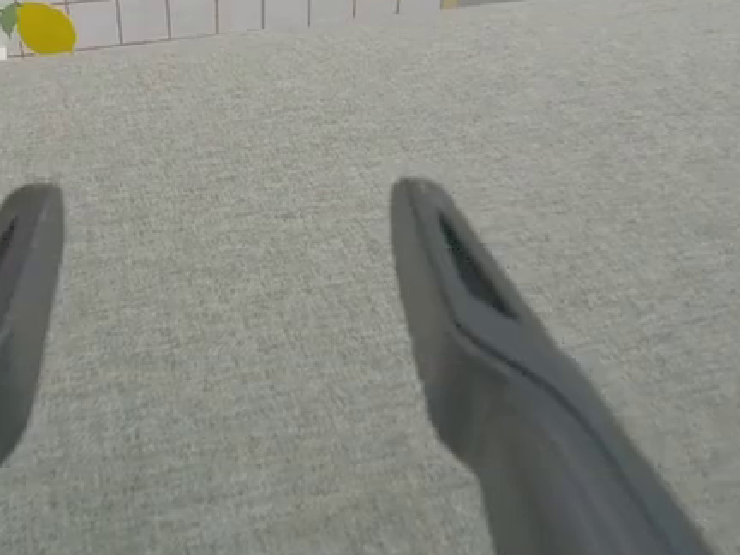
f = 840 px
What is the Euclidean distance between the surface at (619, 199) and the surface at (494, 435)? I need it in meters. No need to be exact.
0.15 m.

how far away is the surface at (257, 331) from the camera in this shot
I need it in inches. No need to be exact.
7 in.

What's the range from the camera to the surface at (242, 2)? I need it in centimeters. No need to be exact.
81 cm.

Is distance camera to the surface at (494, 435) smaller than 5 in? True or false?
True.

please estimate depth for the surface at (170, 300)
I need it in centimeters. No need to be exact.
18 cm.

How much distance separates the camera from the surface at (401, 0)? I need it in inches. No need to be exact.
35 in.

